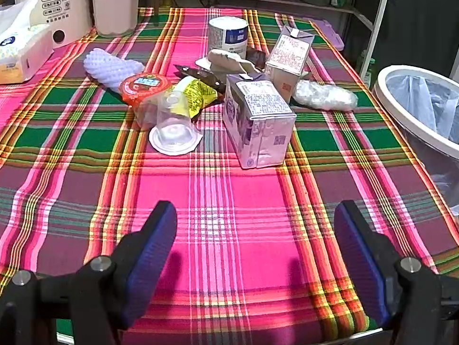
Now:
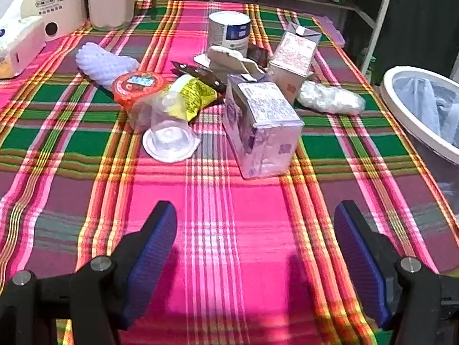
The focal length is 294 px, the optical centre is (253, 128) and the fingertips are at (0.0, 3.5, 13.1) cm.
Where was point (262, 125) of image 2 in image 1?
[258, 117]
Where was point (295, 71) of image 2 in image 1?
[290, 71]
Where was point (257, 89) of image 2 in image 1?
[253, 86]
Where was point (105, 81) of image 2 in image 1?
[113, 83]
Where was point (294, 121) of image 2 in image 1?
[287, 113]
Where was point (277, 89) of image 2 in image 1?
[271, 86]
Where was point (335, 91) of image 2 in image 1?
[328, 89]
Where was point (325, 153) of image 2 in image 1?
[319, 145]
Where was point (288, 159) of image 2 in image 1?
[284, 150]
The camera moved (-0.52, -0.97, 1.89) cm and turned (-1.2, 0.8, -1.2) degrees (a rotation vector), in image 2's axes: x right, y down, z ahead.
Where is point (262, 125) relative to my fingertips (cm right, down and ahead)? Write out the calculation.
Match in image 1: (258, 117)
Lens distortion: small
Corrected for the turn = (258, 117) rotated by (1.2, -0.8, 1.2) degrees = (254, 111)
Shift in y = 111 − 125 = -14 px
Pixels from centre = 111 − 128 = -17 px
Depth = (focal length × move down − pixels from centre × move ahead) / shift = (294 × (-0.97) − (-17) × 1.89) / (-14) = (-285.18 − (-32.13)) / (-14) = -253.05 / (-14) = 18.1 cm
Right of the camera = (x − centre x) × depth / focal length = (262 − 253) × 18.1 / 294 = 0.6 cm
Down from the camera = (y − centre y) × depth / focal length = (125 − 128) × 18.1 / 294 = -0.2 cm
Offset = (right, down, depth) − fingertips = (0.6, -0.2, 18.1) − (0.0, 3.5, 13.1) = (0.6, -3.7, 5.0) cm
Between the fingers? no
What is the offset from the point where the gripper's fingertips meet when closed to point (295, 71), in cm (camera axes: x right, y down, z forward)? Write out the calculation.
Match in image 1: (290, 71)
Lens distortion: small
Corrected for the turn = (290, 71) rotated by (1.2, -0.8, 1.2) degrees = (287, 65)
Shift in x = 287 − 295 = -8 px, too small to triangulate
Depth ≈ 26.4 cm
Right of the camera = (x − centre x) × depth / focal length = (295 − 253) × 26.4 / 294 = 3.8 cm
Down from the camera = (y − centre y) × depth / focal length = (71 − 128) × 26.4 / 294 = -5.1 cm
Offset = (right, down, depth) − fingertips = (3.8, -5.1, 26.4) − (0.0, 3.5, 13.1) = (3.8, -8.6, 13.3) cm
Between the fingers? no
